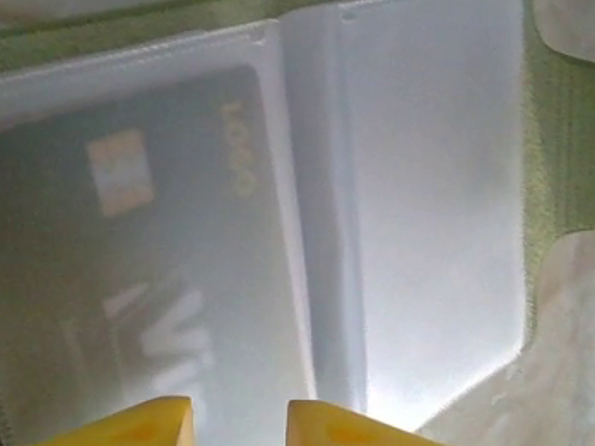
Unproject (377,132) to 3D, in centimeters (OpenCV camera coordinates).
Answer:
(1.5, -1.8, 13.3)

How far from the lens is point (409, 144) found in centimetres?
14.0

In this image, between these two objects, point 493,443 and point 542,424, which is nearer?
point 493,443

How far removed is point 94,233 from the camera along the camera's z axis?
0.312ft

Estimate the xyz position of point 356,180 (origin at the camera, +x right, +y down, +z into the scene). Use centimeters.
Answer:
(1.1, -0.8, 13.2)

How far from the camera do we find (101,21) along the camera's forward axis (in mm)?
97

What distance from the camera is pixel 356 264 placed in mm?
136

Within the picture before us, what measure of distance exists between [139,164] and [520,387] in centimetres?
17.9

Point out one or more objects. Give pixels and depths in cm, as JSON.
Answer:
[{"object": "dark grey credit card", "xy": [111, 267], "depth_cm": 9.8}]

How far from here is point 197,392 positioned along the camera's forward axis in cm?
11.4

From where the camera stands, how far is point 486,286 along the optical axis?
6.68 inches

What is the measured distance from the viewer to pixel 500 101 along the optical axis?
0.519 feet

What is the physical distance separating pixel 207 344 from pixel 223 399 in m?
0.012

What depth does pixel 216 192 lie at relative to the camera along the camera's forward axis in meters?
0.109

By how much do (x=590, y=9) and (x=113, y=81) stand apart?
0.184 m

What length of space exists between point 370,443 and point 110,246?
4.5cm

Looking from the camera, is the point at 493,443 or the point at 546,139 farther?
the point at 493,443
